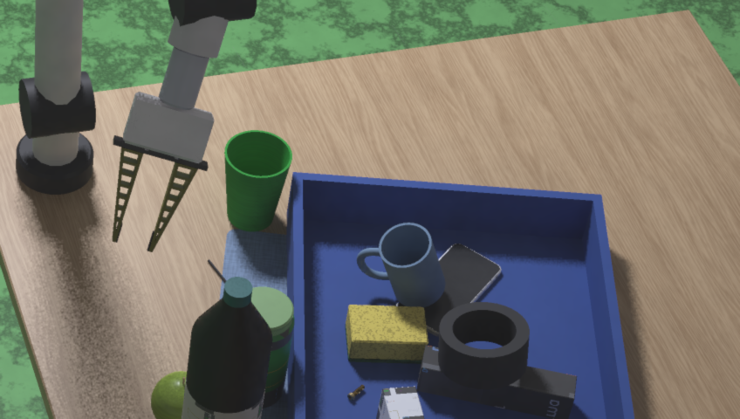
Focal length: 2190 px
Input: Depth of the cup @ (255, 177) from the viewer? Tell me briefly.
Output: About 2.72 meters.
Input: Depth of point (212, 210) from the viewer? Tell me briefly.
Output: About 2.82 meters.
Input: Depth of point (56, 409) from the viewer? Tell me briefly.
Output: About 2.56 meters.
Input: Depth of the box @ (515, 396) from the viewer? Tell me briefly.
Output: About 2.63 meters.
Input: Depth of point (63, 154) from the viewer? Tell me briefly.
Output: About 2.78 meters.
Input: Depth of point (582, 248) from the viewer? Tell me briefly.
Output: About 2.86 meters.
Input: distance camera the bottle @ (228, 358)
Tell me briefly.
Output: Close to 2.33 meters.
